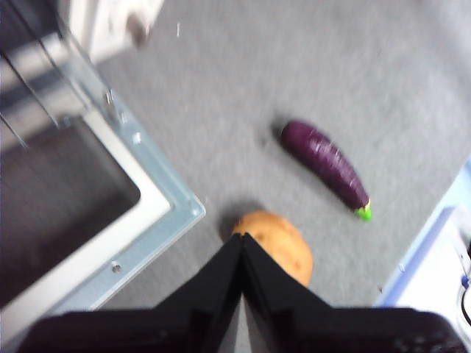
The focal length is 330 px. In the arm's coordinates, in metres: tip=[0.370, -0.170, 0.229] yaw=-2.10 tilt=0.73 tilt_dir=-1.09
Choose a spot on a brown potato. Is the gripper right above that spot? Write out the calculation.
Brown potato: pixel (277, 235)
Where the gripper would land: (153, 258)
Offset right in the picture ≈ 0.116 m
Offset up in the picture ≈ 0.020 m
Picture right, in the arm's axes = (cos(yaw), sin(yaw)) = (cos(-2.10), sin(-2.10)) = (-0.505, -0.863)
Picture up, in the arm's axes = (-sin(yaw), cos(yaw)) = (0.863, -0.505)
Move = offset right * picture right + offset up * picture up = 0.116 * (-0.505, -0.863) + 0.020 * (0.863, -0.505) = (-0.041, -0.110) m
New position = tip + move = (0.370, -0.170) + (-0.041, -0.110) = (0.329, -0.280) m
Length of the move = sqrt((-0.041)^2 + (-0.110)^2) = 0.117 m
Lined up (within 0.02 m)? 0.117 >= 0.02, so no
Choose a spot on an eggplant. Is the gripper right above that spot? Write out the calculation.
Eggplant: pixel (302, 139)
Where the gripper would land: (153, 258)
Offset right in the picture ≈ 0.169 m
Offset up in the picture ≈ 0.135 m
Picture right, in the arm's axes = (cos(yaw), sin(yaw)) = (cos(-2.10), sin(-2.10)) = (-0.505, -0.863)
Picture up, in the arm's axes = (-sin(yaw), cos(yaw)) = (0.863, -0.505)
Move = offset right * picture right + offset up * picture up = 0.169 * (-0.505, -0.863) + 0.135 * (0.863, -0.505) = (0.031, -0.214) m
New position = tip + move = (0.370, -0.170) + (0.031, -0.214) = (0.401, -0.384) m
Length of the move = sqrt(0.031^2 + (-0.214)^2) = 0.216 m
Lined up (within 0.02 m)? 0.216 >= 0.02, so no
